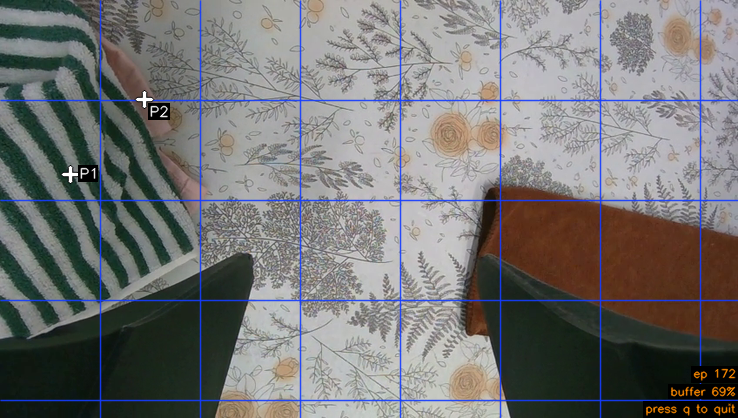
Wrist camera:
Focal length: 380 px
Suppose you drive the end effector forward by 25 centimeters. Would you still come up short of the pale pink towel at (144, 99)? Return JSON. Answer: {"answer": false}
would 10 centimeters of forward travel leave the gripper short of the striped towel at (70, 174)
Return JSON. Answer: {"answer": false}
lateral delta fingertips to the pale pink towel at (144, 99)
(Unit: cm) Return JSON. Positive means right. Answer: {"right_cm": -16.0}
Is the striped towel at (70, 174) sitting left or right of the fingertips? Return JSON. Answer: {"answer": "left"}
